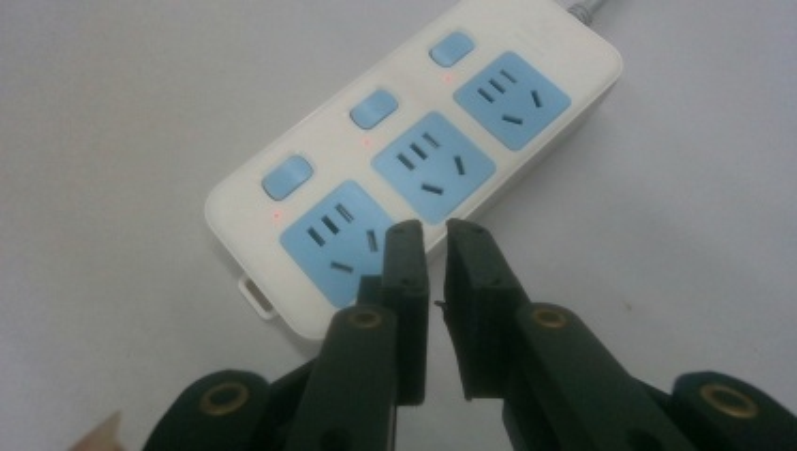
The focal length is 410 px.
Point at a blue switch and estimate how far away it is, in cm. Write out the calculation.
Location: (292, 173)
Opposite edges: (267, 193), (307, 162)
Apparent span = sqrt((307 - 267)**2 + (193 - 162)**2) = 51 px
True span ~ 1.8 cm
Distance = focal length * true span / apparent span = 410 * 1.8 / 51 = 14.5 cm
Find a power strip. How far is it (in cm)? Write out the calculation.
Location: (435, 130)
Opposite edges: (251, 275), (583, 26)
Apparent span = sqrt((583 - 251)**2 + (275 - 26)**2) = 415 px
True span ~ 16.3 cm
Distance = focal length * true span / apparent span = 410 * 16.3 / 415 = 16.1 cm
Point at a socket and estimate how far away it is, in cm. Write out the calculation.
Location: (433, 164)
Opposite edges: (403, 133), (466, 198)
Apparent span = sqrt((466 - 403)**2 + (198 - 133)**2) = 91 px
True span ~ 3.4 cm
Distance = focal length * true span / apparent span = 410 * 3.4 / 91 = 15.3 cm
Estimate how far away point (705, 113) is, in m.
0.187
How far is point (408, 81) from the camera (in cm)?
16.0
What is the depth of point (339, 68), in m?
0.197
